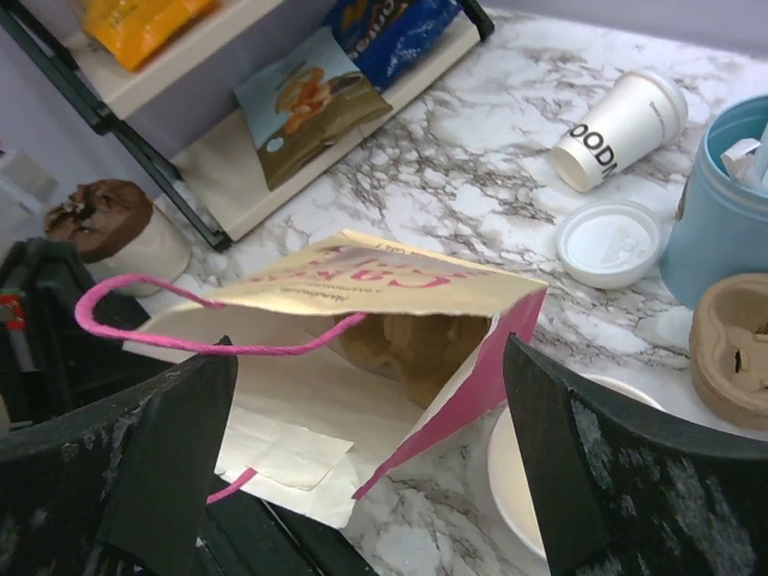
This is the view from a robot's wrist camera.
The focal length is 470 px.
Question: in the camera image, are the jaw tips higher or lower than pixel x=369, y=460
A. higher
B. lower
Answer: A. higher

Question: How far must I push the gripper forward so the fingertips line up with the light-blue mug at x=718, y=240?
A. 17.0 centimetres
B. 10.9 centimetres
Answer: A. 17.0 centimetres

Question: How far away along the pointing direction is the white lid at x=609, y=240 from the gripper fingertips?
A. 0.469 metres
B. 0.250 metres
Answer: B. 0.250 metres

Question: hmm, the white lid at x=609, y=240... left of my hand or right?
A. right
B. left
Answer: A. right

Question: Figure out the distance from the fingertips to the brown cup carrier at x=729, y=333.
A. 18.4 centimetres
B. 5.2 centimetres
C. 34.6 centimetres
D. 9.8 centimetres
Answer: C. 34.6 centimetres

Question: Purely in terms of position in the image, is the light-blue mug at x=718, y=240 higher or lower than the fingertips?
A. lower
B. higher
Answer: B. higher

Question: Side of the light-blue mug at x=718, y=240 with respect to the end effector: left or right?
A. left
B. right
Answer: B. right

